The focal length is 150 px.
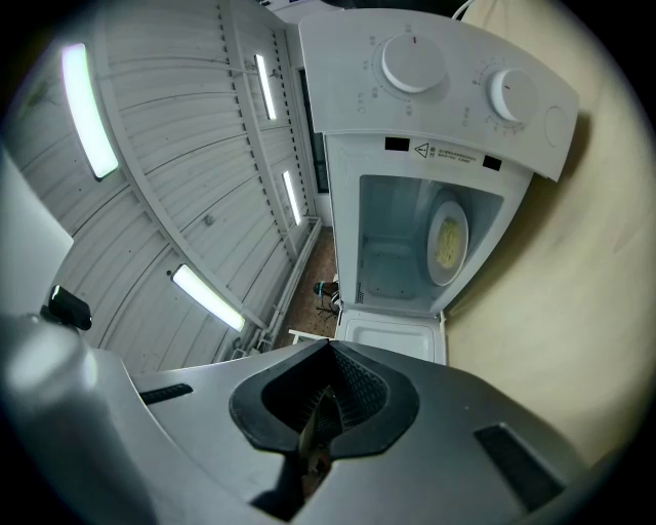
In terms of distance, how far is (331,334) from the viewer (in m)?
2.610

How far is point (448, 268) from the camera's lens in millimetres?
232

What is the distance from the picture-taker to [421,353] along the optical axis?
0.292 metres

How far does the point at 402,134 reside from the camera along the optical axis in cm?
11.2

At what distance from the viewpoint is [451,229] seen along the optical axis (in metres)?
0.213
